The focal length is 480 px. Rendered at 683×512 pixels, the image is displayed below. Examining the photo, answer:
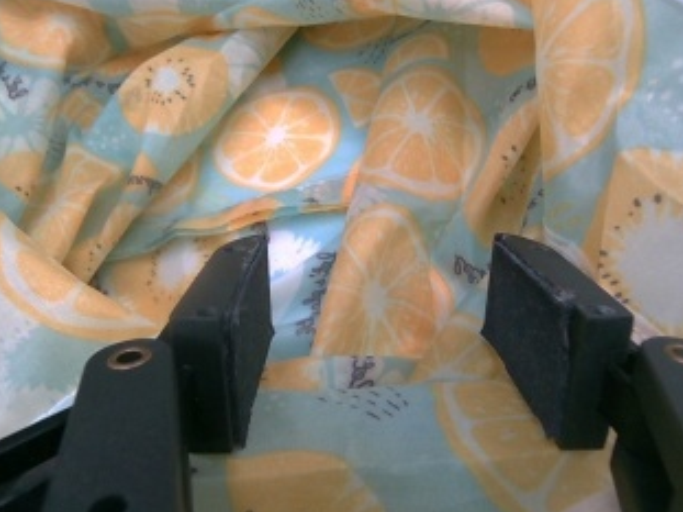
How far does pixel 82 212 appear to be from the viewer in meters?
0.154

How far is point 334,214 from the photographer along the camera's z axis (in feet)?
0.519

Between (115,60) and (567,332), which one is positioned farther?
(115,60)

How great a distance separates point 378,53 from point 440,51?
0.106 ft

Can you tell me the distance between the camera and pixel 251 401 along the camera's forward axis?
81 millimetres

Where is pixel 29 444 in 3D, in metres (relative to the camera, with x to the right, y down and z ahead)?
(-0.041, 0.025, 0.064)

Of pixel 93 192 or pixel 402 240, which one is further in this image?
pixel 93 192

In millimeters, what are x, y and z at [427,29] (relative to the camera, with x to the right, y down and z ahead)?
(30, -80, 167)

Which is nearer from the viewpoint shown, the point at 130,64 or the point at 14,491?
the point at 14,491

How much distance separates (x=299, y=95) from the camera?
7.42 inches

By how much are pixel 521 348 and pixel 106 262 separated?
0.138 m

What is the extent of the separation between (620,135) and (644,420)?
0.064 metres

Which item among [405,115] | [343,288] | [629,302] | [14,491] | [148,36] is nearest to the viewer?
[14,491]

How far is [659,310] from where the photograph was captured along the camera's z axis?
9.1 cm

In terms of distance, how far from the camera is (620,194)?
0.322ft

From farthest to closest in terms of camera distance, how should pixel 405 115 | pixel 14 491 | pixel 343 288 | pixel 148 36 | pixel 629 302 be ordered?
pixel 148 36
pixel 405 115
pixel 343 288
pixel 629 302
pixel 14 491

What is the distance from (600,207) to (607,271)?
1.5cm

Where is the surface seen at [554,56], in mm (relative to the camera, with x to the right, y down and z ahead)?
(49, -46, 108)

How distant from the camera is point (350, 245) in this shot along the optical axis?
0.435 ft

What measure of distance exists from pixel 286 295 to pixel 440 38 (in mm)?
102

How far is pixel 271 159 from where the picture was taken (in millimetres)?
176

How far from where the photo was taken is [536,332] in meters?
0.078

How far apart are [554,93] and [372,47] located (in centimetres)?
9.7
